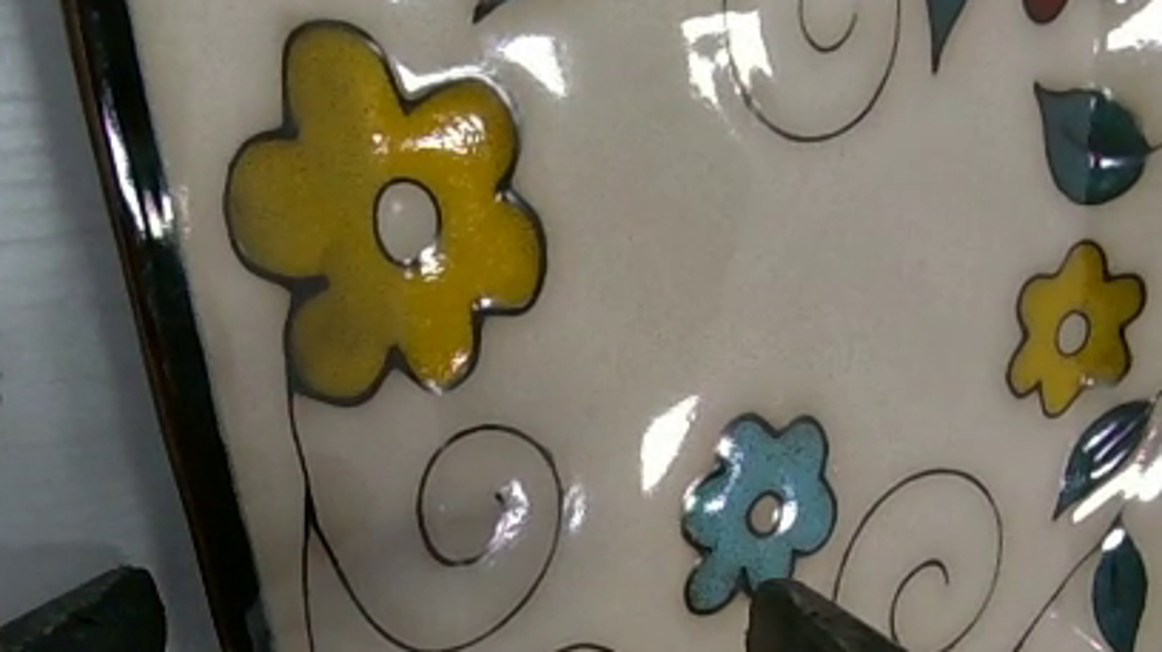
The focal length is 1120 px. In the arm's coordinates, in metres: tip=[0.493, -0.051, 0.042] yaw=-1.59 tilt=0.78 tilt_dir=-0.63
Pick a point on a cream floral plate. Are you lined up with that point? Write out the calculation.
Cream floral plate: pixel (665, 195)
Where the gripper would land, going straight down: (404, 568)
Gap right in the image: about 0.044 m
Gap up in the image: about 0.052 m
Image right, in the arm's axes = (cos(yaw), sin(yaw)) = (cos(-1.59), sin(-1.59)) = (-0.019, -1.000)
Image up, in the arm's axes = (-sin(yaw), cos(yaw)) = (1.000, -0.019)
Move = gap right * image right + gap up * image up = 0.044 * (-0.019, -1.000) + 0.052 * (1.000, -0.019) = (0.051, -0.045) m
Target = tip + move = (0.493, -0.051) + (0.051, -0.045) = (0.544, -0.096) m
Length of the move = sqrt(0.051^2 + (-0.045)^2) = 0.068 m
Lined up (within 0.02 m)? 0.068 >= 0.02, so no
